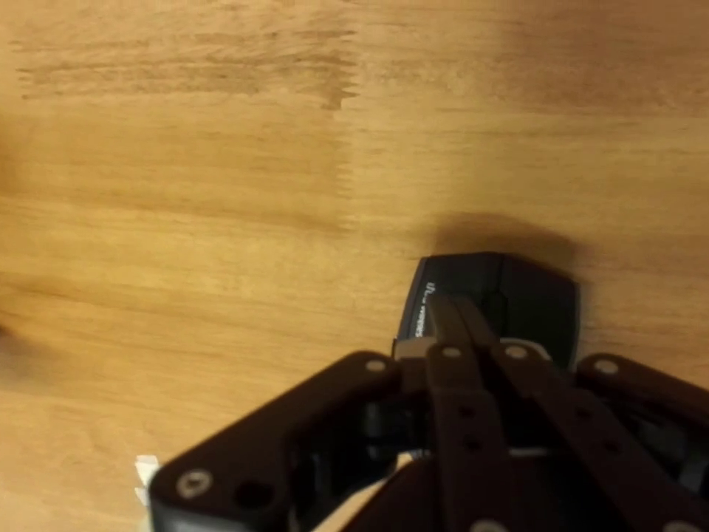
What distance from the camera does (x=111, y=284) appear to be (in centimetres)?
24.3

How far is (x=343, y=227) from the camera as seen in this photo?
0.20 meters

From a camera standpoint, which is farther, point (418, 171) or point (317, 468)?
point (418, 171)

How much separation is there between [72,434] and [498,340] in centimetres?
25.6

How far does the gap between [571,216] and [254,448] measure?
0.14m

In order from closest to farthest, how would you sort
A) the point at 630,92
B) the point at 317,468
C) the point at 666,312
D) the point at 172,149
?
1. the point at 317,468
2. the point at 630,92
3. the point at 666,312
4. the point at 172,149

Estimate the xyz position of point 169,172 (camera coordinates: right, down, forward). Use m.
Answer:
(-0.073, -0.037, 0.213)

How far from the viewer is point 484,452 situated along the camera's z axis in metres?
0.09

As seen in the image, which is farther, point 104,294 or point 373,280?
point 104,294

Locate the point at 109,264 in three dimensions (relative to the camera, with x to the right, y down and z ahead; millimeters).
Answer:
(-108, 0, 239)

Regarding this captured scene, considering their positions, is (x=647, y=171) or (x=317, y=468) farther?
(x=647, y=171)

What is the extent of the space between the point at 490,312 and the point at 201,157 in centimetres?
12.1

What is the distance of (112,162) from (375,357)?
0.15m

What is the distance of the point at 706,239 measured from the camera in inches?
6.88

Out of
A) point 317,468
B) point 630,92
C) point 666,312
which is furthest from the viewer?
point 666,312

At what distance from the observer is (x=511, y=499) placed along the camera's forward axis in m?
0.07

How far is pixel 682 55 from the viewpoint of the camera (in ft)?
0.52

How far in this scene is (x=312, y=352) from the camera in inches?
9.09

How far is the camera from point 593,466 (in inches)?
3.30

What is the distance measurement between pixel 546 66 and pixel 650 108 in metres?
0.03

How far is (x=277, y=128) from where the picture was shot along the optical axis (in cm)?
19.5

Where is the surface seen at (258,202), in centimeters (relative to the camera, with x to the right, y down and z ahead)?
(-3.7, -2.5, 20.8)

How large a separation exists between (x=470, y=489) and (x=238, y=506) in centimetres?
3.7
